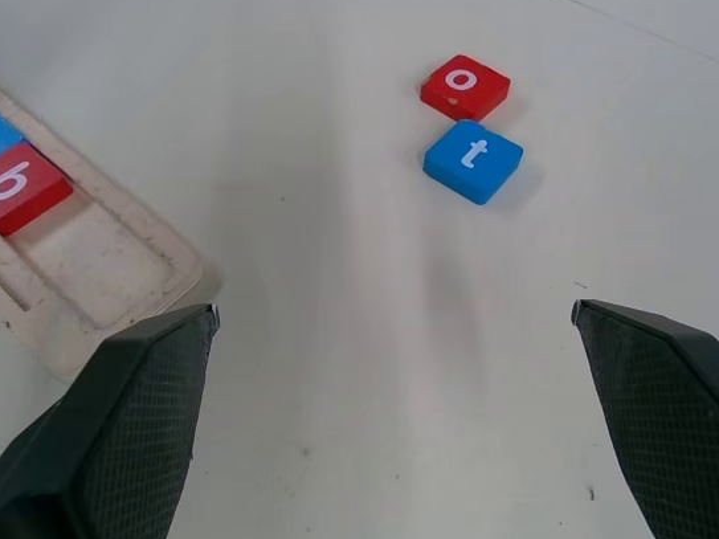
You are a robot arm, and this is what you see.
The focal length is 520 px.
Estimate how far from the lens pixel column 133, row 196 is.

8.8 in

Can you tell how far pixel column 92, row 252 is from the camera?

8.3 in

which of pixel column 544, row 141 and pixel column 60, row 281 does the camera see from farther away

pixel column 544, row 141

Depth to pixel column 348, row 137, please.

9.5 in

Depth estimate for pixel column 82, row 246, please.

8.3 in

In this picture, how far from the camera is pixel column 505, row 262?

7.8 in

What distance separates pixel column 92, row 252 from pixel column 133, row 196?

1.1 in

